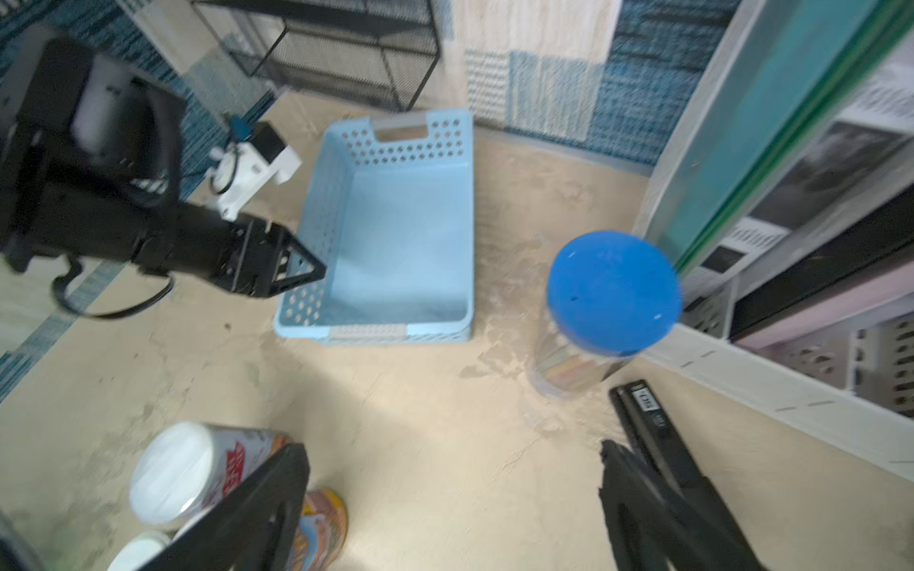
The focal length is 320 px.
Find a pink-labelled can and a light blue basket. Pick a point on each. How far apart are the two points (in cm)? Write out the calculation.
Pink-labelled can: pixel (198, 458), depth ≈ 25.3 cm
Light blue basket: pixel (385, 224), depth ≈ 47.9 cm
Gap in the image plane ≈ 23.5 cm
Depth gap = 47.9 - 25.3 = 22.6 cm
Total distance = sqrt(gap in the image plane^2 + depth gap^2) = sqrt(23.5^2 + 22.6^2) = 32.6 cm
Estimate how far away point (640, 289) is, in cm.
17.3
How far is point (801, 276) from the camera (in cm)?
21.9
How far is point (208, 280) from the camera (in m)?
0.284
